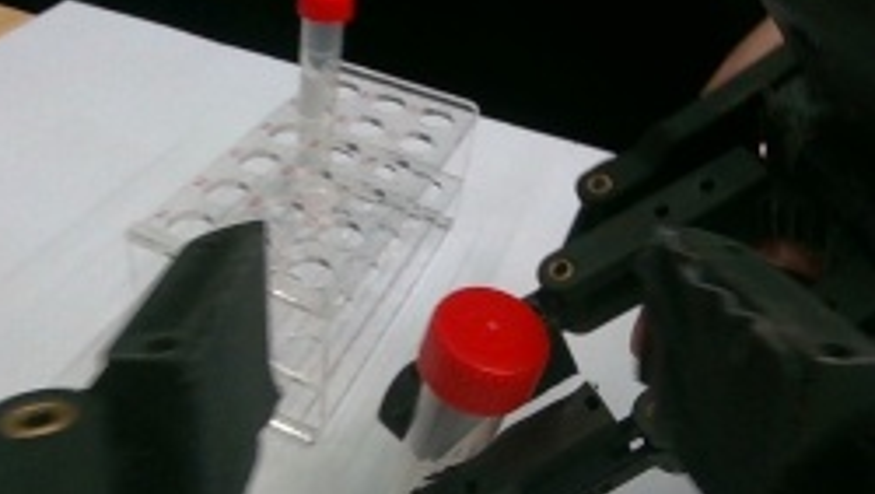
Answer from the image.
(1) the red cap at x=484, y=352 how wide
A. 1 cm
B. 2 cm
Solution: B
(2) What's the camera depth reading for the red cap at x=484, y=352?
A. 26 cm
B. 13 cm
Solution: B
